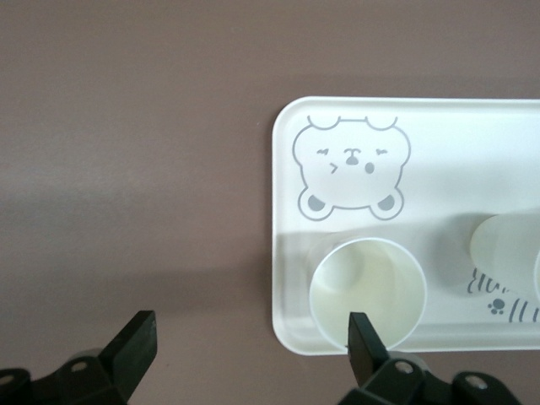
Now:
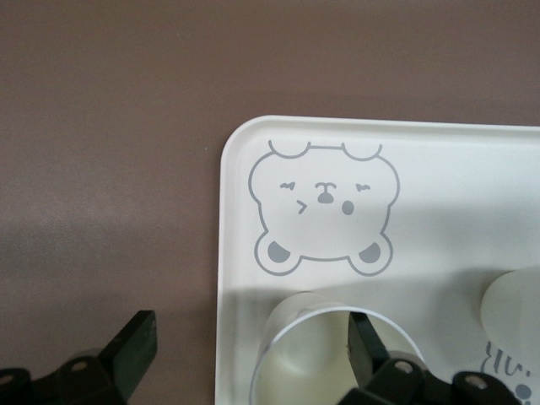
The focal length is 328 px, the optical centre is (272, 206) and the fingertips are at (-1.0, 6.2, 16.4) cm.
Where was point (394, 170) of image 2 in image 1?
[406, 138]
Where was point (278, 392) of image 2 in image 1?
[317, 305]
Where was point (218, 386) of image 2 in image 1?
[273, 302]
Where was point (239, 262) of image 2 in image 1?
[286, 212]
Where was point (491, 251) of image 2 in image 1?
[480, 200]
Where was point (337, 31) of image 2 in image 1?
[363, 22]
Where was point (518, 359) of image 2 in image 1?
[497, 279]
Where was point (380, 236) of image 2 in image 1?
[394, 190]
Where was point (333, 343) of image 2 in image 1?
[357, 269]
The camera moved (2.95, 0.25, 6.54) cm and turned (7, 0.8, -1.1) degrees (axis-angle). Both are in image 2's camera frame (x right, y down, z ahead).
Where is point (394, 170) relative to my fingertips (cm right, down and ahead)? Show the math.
In image 1: (406, 138)
Lens distortion: small, but the shift is too small to rely on once the turn is undone
Depth by eye ≈ 22.6 cm
Right of the camera = (x - centre x) × depth / focal length = (394 - 272) × 22.6 / 328 = 8.4 cm
Down from the camera = (y - centre y) × depth / focal length = (170 - 206) × 22.6 / 328 = -2.5 cm
Offset = (right, down, depth) - fingertips = (8.4, -2.5, 22.6) - (-1.0, 6.2, 16.4) = (9.4, -8.7, 6.2) cm
Between the fingers? no
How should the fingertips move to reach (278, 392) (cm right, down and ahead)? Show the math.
In image 1: (317, 305)
Lens distortion: small
Corrected for the turn = (317, 305) rotated by (-7, -0.8, 1.1) degrees = (312, 351)
Disparity in y = 351 - 392 = -41 px
Pixels from centre = 351 - 206 = 145 px
Depth = (focal length × move down - pixels from centre × move ahead) / disparity = (328 × 0.25 - 145 × 6.54) / (-41) = (82 - 948.3) / (-41) = -866.3 / (-41) = 21.1 cm
Right of the camera = (x - centre x) × depth / focal length = (278 - 272) × 21.1 / 328 = 0.4 cm
Down from the camera = (y - centre y) × depth / focal length = (392 - 206) × 21.1 / 328 = 12.0 cm
Offset = (right, down, depth) - fingertips = (0.4, 12.0, 21.1) - (-1.0, 6.2, 16.4) = (1.4, 5.8, 4.7) cm
Between the fingers? no
